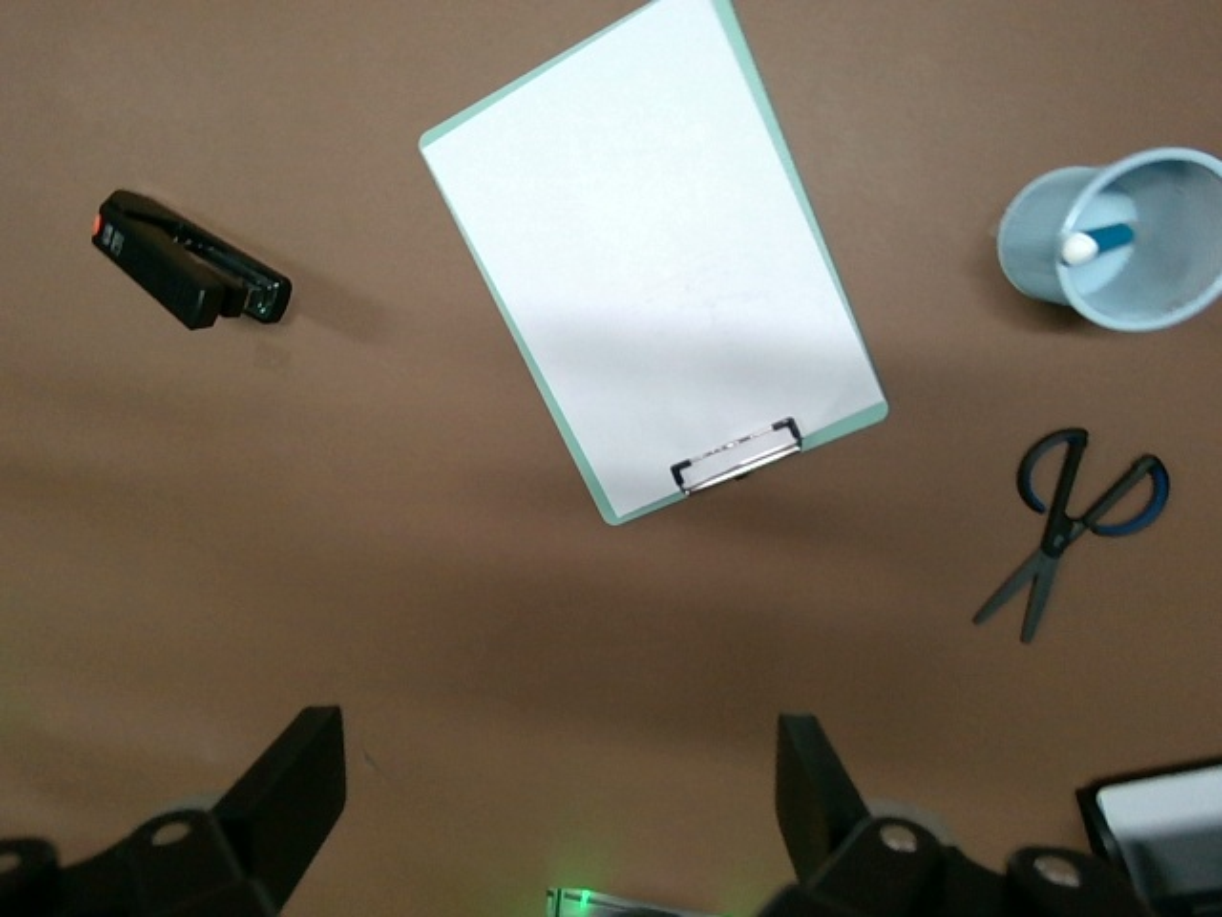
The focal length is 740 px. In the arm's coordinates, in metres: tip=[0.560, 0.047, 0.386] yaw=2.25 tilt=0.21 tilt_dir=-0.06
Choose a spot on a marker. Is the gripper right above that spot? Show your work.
Marker: pixel (1083, 247)
Where the gripper would land: (672, 401)
Offset right in the picture ≈ 0.209 m
Offset up in the picture ≈ 0.104 m
Picture right, in the arm's axes = (cos(yaw), sin(yaw)) = (cos(2.25), sin(2.25)) = (-0.628, 0.778)
Picture up, in the arm's axes = (-sin(yaw), cos(yaw)) = (-0.778, -0.628)
Move = offset right × picture right + offset up × picture up = 0.209 × (-0.628, 0.778) + 0.104 × (-0.778, -0.628) = (-0.212, 0.097) m
New position = tip + move = (0.560, 0.047) + (-0.212, 0.097) = (0.348, 0.144) m
Length of the move = √((-0.212)² + 0.097²) = 0.233 m
Lined up (within 0.02 m)? 0.233 ≥ 0.02, so no
